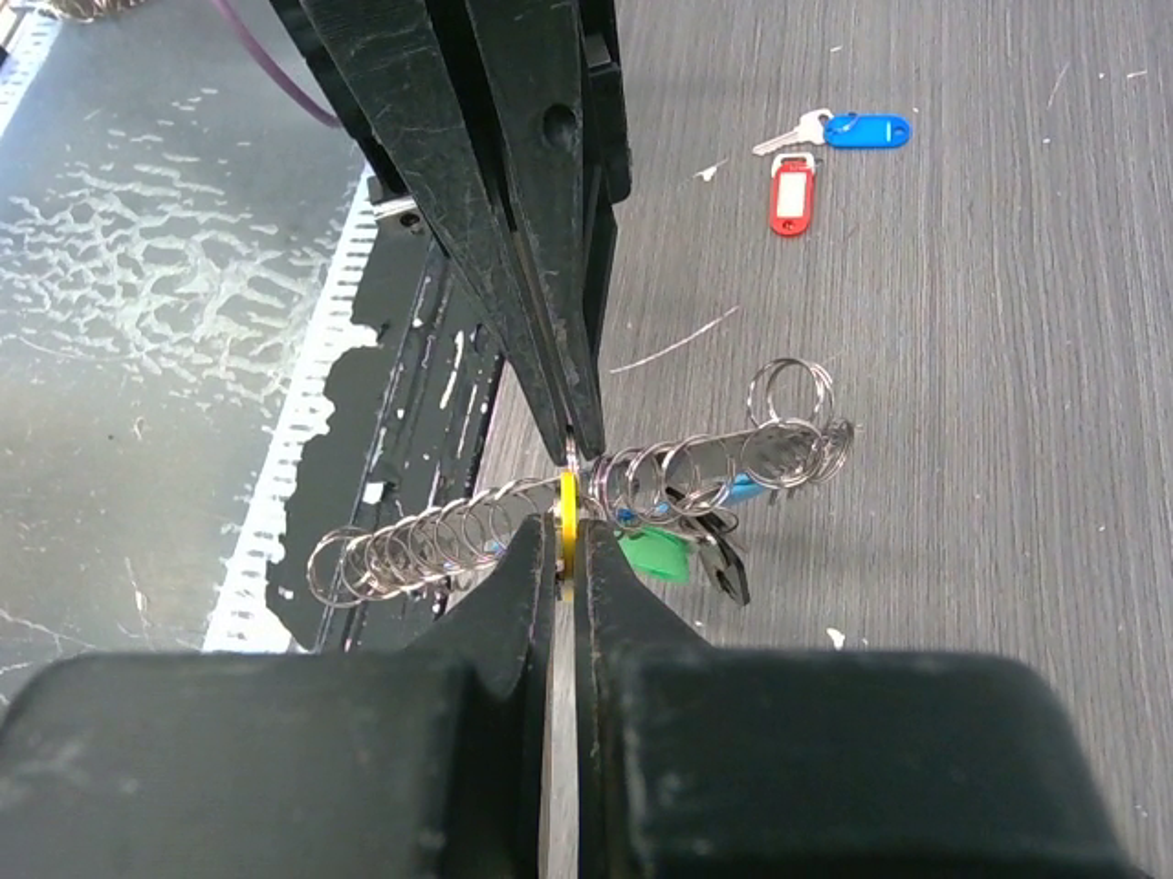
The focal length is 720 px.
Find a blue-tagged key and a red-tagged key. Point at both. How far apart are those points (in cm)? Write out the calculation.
Blue-tagged key: at (853, 129), depth ~ 42.6 cm
Red-tagged key: at (792, 200), depth ~ 41.4 cm
Offset across the image ~ 6.2 cm
Depth offset = 42.6 - 41.4 = 1.2 cm
Straight-line distance = sqrt(offset across the image**2 + depth offset**2) = sqrt(6.2**2 + 1.2**2) = 6.3 cm
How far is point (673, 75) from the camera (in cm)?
47.1
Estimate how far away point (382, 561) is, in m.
0.224
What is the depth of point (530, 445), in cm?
39.4
